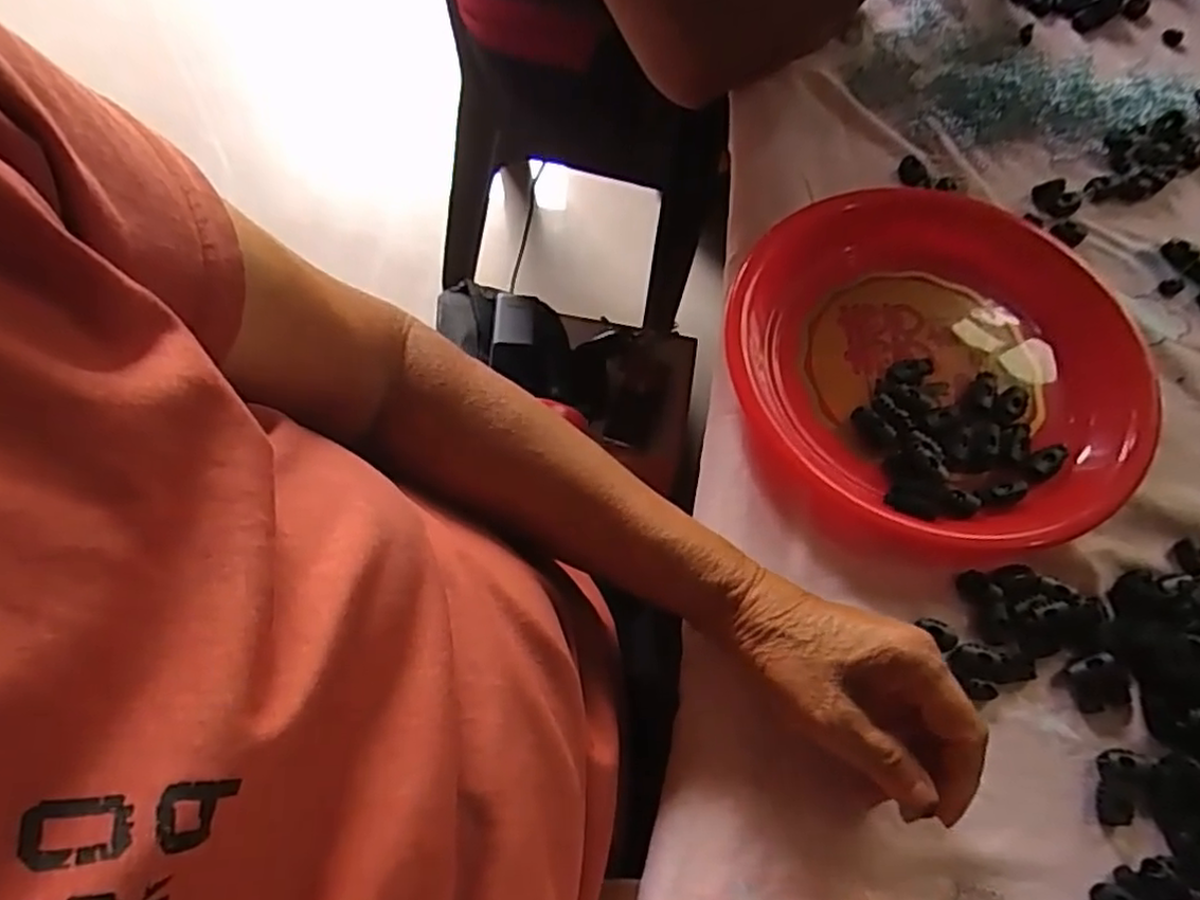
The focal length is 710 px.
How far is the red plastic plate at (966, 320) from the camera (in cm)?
44.2
